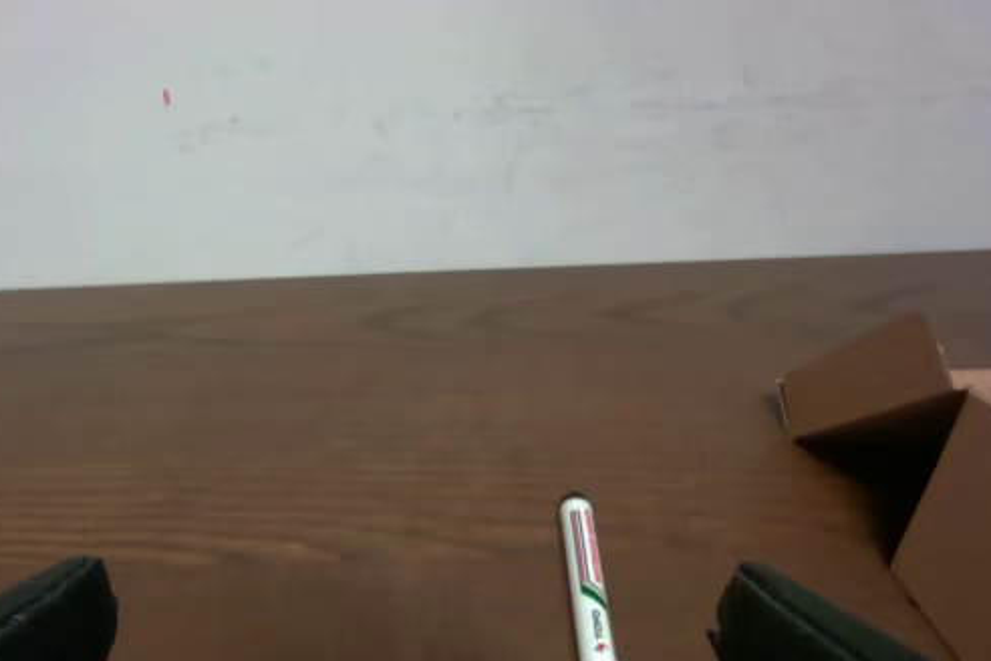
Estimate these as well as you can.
(1) Looking down the gripper's axis, how far ahead of the tips is the box at <881, 393> (meters)? Leave out the unit.
Solution: 0.192
(2) By how much, and which way, is the box at <881, 393> off to the side of the gripper (meters)?
Solution: right by 0.218
